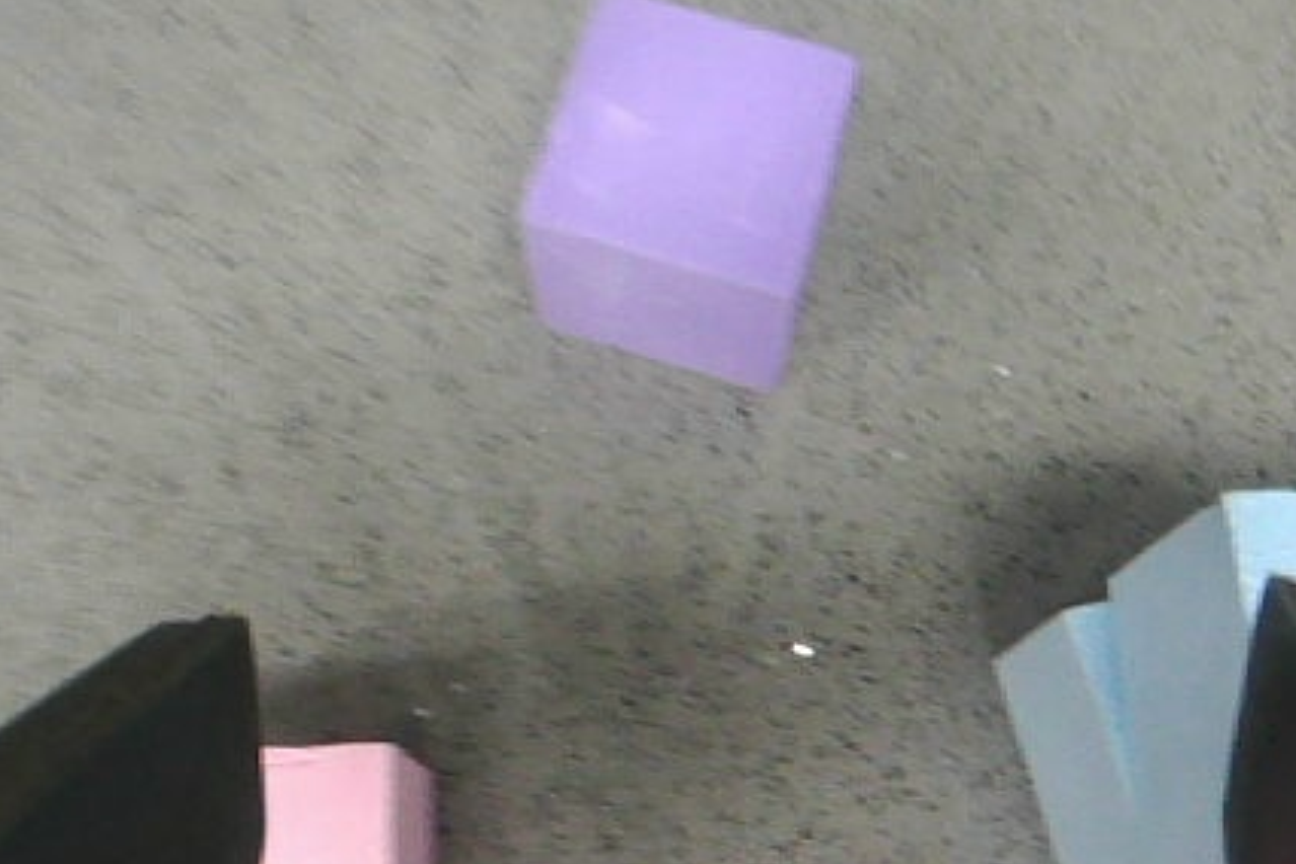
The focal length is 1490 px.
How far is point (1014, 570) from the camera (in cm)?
34.8
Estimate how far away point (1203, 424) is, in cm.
36.4
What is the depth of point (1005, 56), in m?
0.397
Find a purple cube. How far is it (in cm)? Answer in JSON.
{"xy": [673, 205], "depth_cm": 30.8}
